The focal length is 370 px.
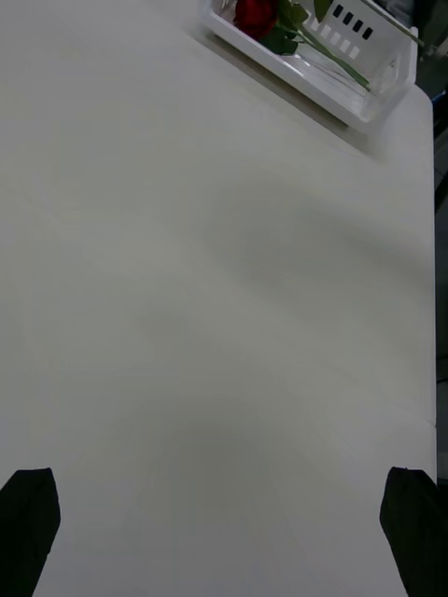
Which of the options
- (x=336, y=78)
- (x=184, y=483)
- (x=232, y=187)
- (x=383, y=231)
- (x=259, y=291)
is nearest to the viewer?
(x=184, y=483)

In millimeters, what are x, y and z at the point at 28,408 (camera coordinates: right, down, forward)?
(-150, 85, 281)

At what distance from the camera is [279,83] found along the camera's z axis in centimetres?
64.6

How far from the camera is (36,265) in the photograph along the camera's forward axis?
333 mm

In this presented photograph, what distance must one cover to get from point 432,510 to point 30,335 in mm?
304

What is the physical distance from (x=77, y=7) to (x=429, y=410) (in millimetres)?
727

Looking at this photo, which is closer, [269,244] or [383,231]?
[269,244]

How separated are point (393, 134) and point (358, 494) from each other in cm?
68.8

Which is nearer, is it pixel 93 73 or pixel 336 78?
pixel 93 73

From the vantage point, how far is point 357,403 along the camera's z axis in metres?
0.406

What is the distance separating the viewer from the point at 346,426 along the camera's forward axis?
0.387 metres

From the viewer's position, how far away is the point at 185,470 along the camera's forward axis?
30.6cm

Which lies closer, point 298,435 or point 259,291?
point 298,435

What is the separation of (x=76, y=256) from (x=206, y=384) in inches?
6.93

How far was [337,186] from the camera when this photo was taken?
0.580 metres

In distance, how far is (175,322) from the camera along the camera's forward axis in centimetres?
36.3

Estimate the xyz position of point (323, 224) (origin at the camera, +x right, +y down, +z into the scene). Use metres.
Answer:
(0.144, -0.107, 0.522)

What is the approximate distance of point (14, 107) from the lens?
1.312 feet

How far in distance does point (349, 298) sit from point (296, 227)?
11.9 cm

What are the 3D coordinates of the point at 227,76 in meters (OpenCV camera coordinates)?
(0.008, -0.363, 0.592)

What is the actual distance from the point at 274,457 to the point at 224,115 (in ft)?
1.550

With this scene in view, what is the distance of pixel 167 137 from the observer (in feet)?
1.558

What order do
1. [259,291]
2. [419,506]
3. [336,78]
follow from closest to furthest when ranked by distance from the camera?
[419,506]
[259,291]
[336,78]
